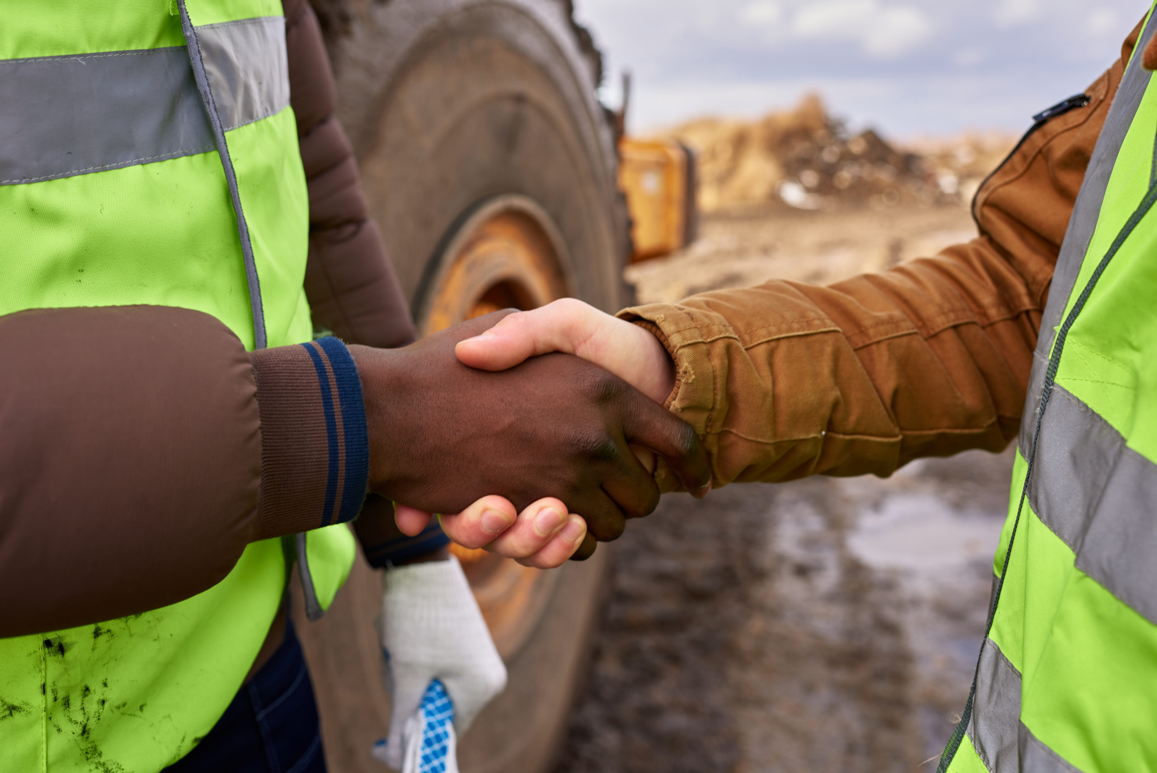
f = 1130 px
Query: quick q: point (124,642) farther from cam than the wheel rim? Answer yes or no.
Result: no
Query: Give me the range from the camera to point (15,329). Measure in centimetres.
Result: The scene depth at point (15,329) is 73.0 centimetres.
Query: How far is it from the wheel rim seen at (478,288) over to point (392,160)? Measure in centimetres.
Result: The wheel rim seen at (478,288) and point (392,160) are 26.2 centimetres apart.
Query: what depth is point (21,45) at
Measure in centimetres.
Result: From where the picture was taken, point (21,45) is about 76.1 centimetres away.
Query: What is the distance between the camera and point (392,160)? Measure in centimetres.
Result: The distance from the camera to point (392,160) is 134.8 centimetres.
